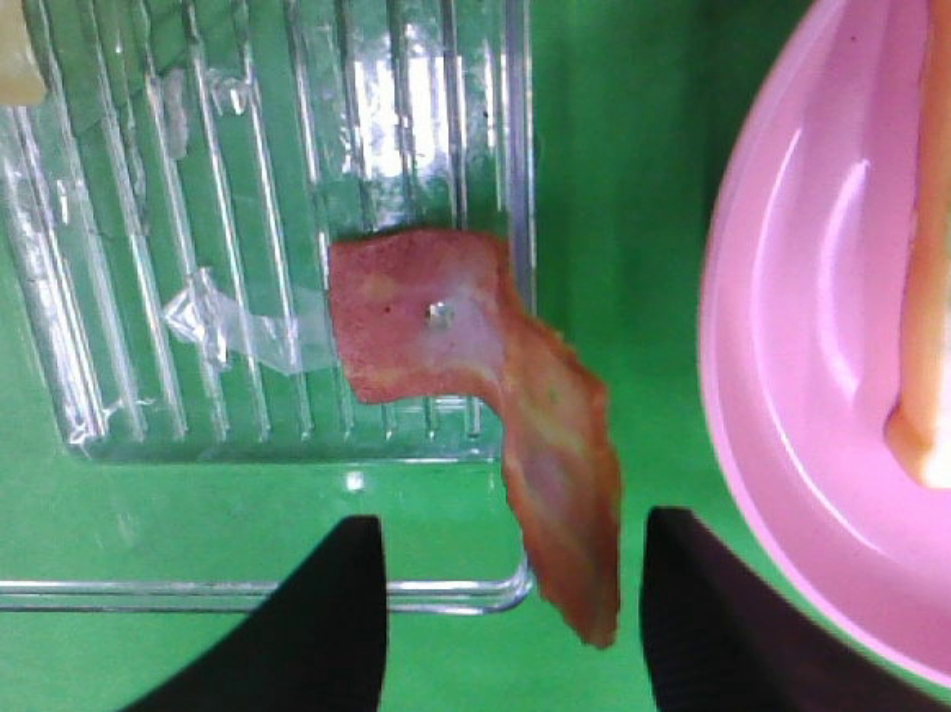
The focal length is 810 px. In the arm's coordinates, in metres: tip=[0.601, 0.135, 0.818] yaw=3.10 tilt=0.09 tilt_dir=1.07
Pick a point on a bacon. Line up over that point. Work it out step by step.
Bacon: at (432, 319)
Where the gripper would land: (509, 520)
Error right in the picture ≈ -0.019 m
Error up in the picture ≈ 0.005 m
Picture right, in the arm's axes = (cos(yaw), sin(yaw)) = (cos(3.10), sin(3.10)) = (-0.999, 0.042)
Picture up, in the arm's axes = (-sin(yaw), cos(yaw)) = (-0.042, -0.999)
Move = error right * picture right + error up * picture up = -0.019 * (-0.999, 0.042) + 0.005 * (-0.042, -0.999) = (0.019, -0.006) m
New position = tip + move = (0.601, 0.135) + (0.019, -0.006) = (0.620, 0.129) m
Distance to move = sqrt(0.019^2 + (-0.006)^2) = 0.01992 m
Lined up to begin with (within 0.02 m)? 0.01992 < 0.02, so yes
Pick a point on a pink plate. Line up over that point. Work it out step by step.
Pink plate: at (923, 572)
Where the gripper would land: (509, 520)
Error right in the picture ≈ 0.105 m
Error up in the picture ≈ -0.056 m
Picture right, in the arm's axes = (cos(yaw), sin(yaw)) = (cos(3.10), sin(3.10)) = (-0.999, 0.042)
Picture up, in the arm's axes = (-sin(yaw), cos(yaw)) = (-0.042, -0.999)
Move = error right * picture right + error up * picture up = 0.105 * (-0.999, 0.042) + (-0.056) * (-0.042, -0.999) = (-0.103, 0.060) m
New position = tip + move = (0.601, 0.135) + (-0.103, 0.060) = (0.498, 0.195) m
Distance to move = sqrt((-0.103)^2 + 0.060^2) = 0.119 m
Lined up to begin with (within 0.02 m)? 0.119 >= 0.02, so no
